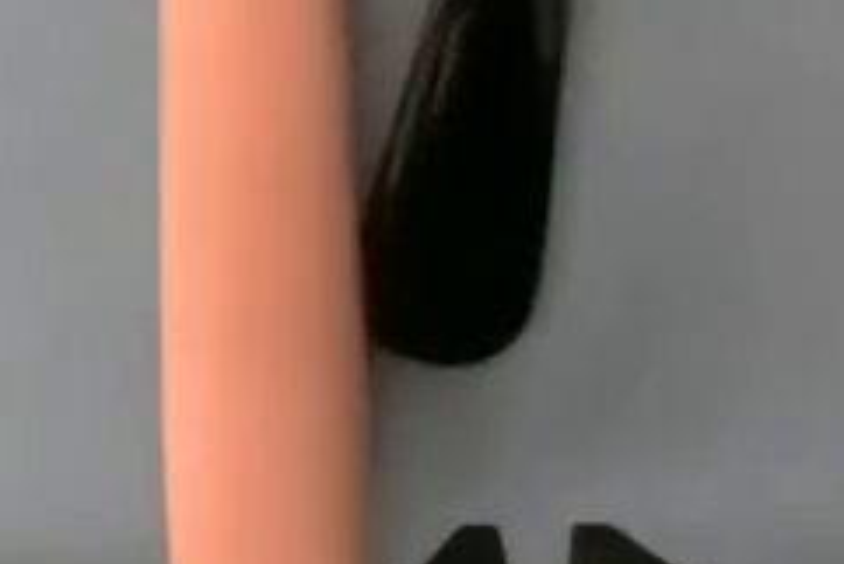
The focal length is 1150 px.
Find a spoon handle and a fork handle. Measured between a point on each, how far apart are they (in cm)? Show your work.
Spoon handle: pixel (467, 166), depth ≈ 10.3 cm
Fork handle: pixel (260, 239), depth ≈ 9.5 cm
Offset in the image plane ≈ 1.9 cm
Depth offset = 10.3 - 9.5 = 0.8 cm
Straight-line distance = √(offset in the image plane² + depth offset²) = √(1.9² + 0.8²) = 2.1 cm
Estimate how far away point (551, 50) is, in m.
0.10
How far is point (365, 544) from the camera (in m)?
0.11
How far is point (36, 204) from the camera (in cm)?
10.9
